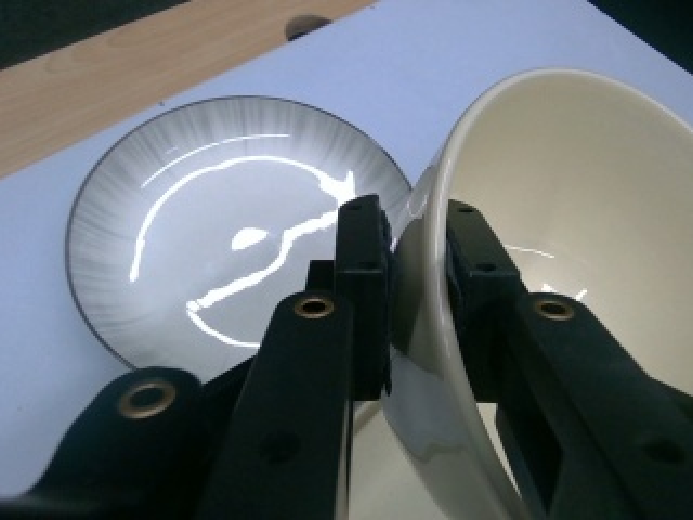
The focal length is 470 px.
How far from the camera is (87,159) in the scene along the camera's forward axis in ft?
0.949

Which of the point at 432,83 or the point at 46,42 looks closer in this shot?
the point at 432,83

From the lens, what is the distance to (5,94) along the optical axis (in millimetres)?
328

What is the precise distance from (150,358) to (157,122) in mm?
135

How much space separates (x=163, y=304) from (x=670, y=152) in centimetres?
22.7

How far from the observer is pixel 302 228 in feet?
0.925

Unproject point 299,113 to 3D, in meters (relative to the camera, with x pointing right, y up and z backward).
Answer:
(-0.028, 0.089, -0.290)

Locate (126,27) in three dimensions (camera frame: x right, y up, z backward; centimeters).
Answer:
(-17.0, 18.1, -37.3)

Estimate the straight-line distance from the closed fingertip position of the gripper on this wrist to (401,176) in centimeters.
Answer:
17.4

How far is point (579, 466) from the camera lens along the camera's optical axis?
0.157ft

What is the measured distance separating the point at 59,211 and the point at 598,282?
275 mm

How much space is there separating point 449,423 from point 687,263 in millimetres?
98

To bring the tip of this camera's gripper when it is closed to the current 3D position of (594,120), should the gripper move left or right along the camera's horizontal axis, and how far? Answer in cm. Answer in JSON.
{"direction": "right", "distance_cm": 5.3}

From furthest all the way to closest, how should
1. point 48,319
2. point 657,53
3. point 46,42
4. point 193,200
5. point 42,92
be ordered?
point 46,42 → point 657,53 → point 42,92 → point 193,200 → point 48,319

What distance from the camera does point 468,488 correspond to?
7.4cm

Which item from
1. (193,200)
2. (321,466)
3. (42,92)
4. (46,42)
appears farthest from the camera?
(46,42)

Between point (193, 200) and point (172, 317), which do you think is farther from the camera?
point (193, 200)

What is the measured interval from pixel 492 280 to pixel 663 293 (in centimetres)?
9.6

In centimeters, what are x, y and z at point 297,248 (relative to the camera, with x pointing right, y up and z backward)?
(-2.8, 0.7, -27.6)

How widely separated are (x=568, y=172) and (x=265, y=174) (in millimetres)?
201

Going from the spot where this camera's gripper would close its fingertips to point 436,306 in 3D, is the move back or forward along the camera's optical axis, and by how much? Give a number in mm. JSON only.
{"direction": "back", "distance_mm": 32}

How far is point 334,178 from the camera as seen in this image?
0.292m

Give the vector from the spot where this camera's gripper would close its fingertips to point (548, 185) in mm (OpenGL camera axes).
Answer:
(47, 17, -25)

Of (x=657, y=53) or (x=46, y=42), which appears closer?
(x=657, y=53)

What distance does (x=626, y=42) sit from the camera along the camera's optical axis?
423 mm

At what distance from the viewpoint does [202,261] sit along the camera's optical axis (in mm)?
266

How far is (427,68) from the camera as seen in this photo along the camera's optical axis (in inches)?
14.55
